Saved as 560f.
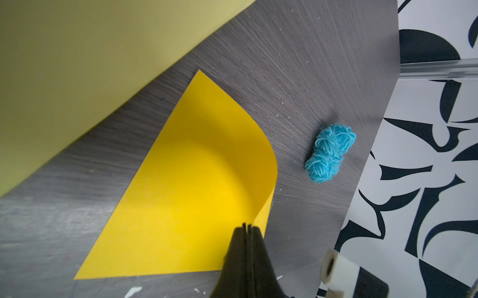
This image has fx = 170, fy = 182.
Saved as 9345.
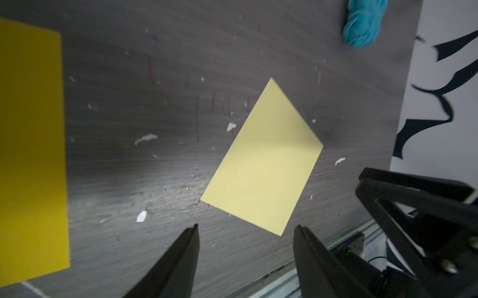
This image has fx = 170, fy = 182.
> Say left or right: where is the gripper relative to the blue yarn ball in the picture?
left
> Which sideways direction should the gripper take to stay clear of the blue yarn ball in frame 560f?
left
